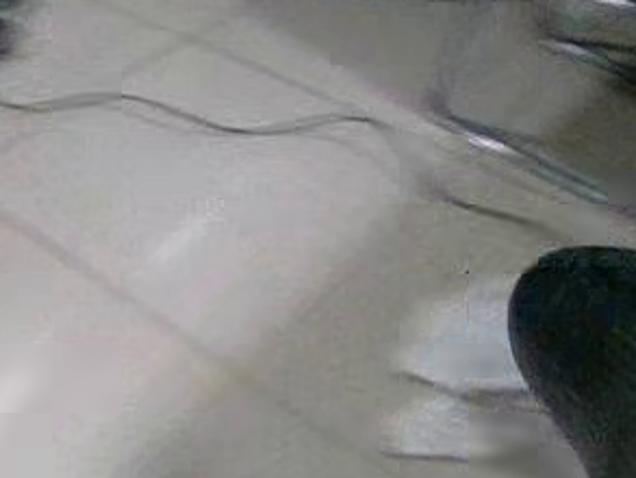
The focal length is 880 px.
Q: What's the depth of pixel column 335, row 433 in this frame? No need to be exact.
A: 95 cm
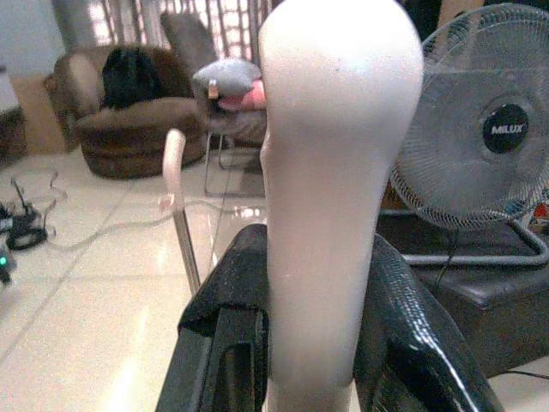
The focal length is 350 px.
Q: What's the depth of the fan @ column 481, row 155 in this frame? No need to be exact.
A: 74 cm
